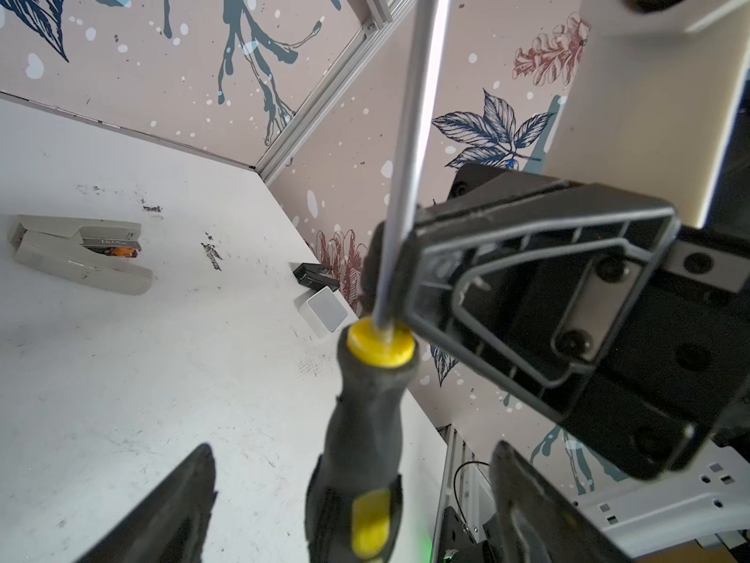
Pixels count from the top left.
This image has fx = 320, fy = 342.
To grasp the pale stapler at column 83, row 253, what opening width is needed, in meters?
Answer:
I'd say 0.06 m.
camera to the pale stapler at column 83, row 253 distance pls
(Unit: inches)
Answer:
Approximately 11 in.
